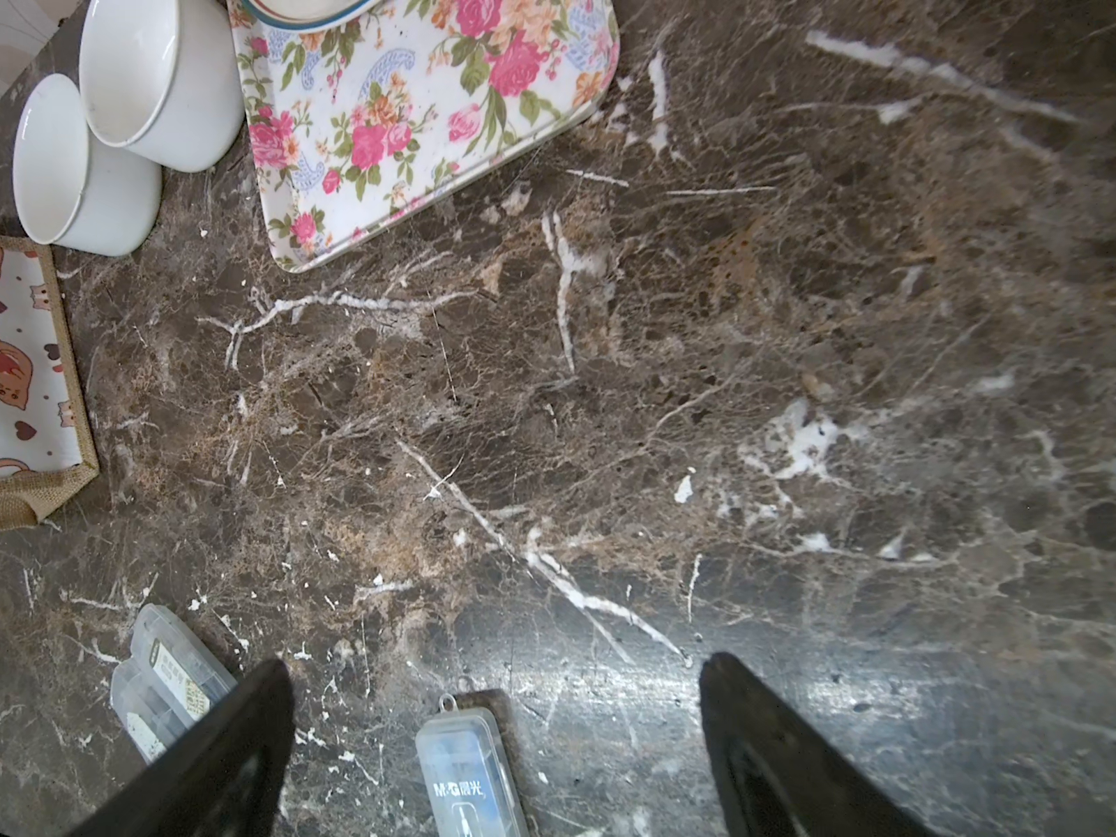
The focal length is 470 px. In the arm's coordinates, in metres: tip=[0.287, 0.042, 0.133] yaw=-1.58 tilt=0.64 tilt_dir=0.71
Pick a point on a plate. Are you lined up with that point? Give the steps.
Plate: pixel (394, 102)
Going straight down, the gripper lands at: (624, 541)
Gap right in the image: about -0.122 m
Gap up in the image: about 0.209 m
Image right, in the arm's axes = (cos(yaw), sin(yaw)) = (cos(-1.58), sin(-1.58)) = (-0.009, -1.000)
Image up, in the arm's axes = (-sin(yaw), cos(yaw)) = (1.000, -0.009)
Move = gap right * image right + gap up * image up = -0.122 * (-0.009, -1.000) + 0.209 * (1.000, -0.009) = (0.210, 0.120) m
Goal = tip + move = (0.287, 0.042) + (0.210, 0.120) = (0.497, 0.162) m
Distance to move = sqrt(0.210^2 + 0.120^2) = 0.242 m
Lined up (within 0.02 m)? 0.242 >= 0.02, so no
